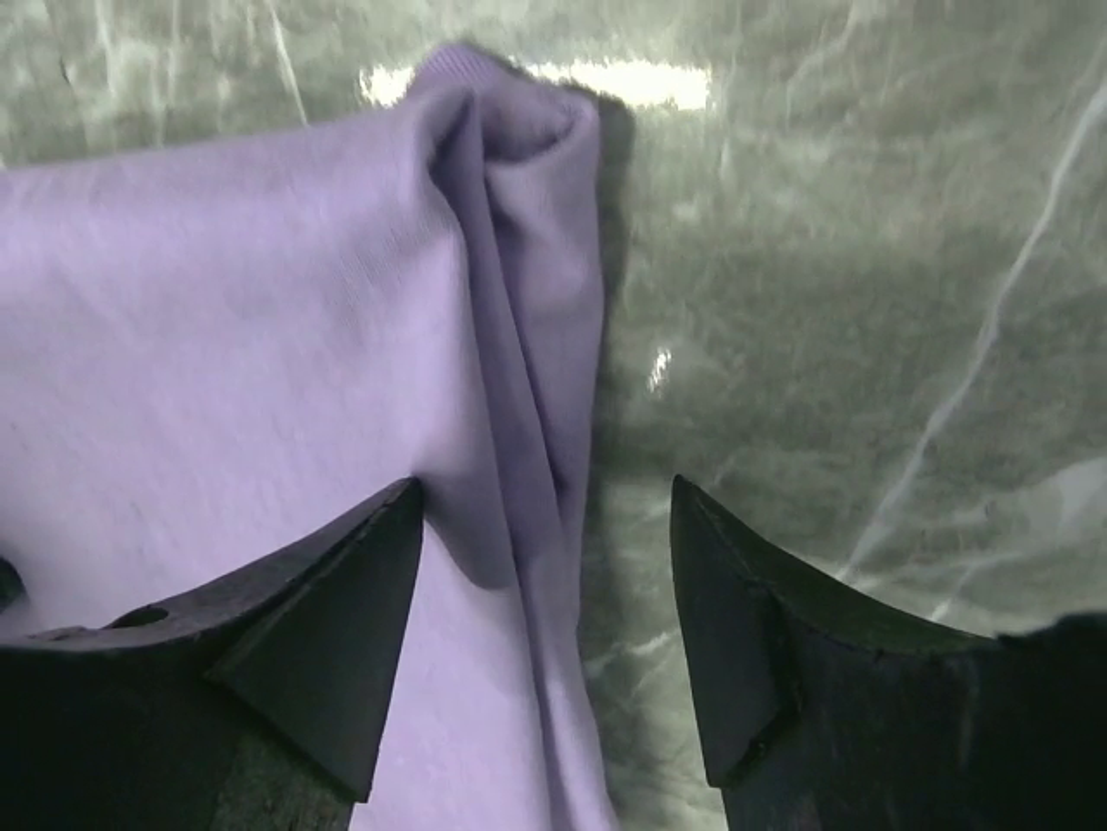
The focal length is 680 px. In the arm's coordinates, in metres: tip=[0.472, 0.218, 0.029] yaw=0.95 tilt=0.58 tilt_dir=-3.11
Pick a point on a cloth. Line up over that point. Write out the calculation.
Cloth: at (260, 329)
Spot straight below the gripper: (543, 496)
Gap right in the image ≈ -0.057 m
Gap up in the image ≈ 0.037 m
Image right, in the arm's axes = (cos(yaw), sin(yaw)) = (cos(0.95), sin(0.95)) = (0.582, 0.813)
Image up, in the arm's axes = (-sin(yaw), cos(yaw)) = (-0.813, 0.582)
Move = gap right · image right + gap up · image up = -0.057 · (0.582, 0.813) + 0.037 · (-0.813, 0.582) = (-0.063, -0.025) m
Target = tip + move = (0.472, 0.218) + (-0.063, -0.025) = (0.409, 0.193) m
Distance to move = √((-0.063)² + (-0.025)²) = 0.068 m
Lined up already (within 0.02 m)? 0.068 ≥ 0.02, so no
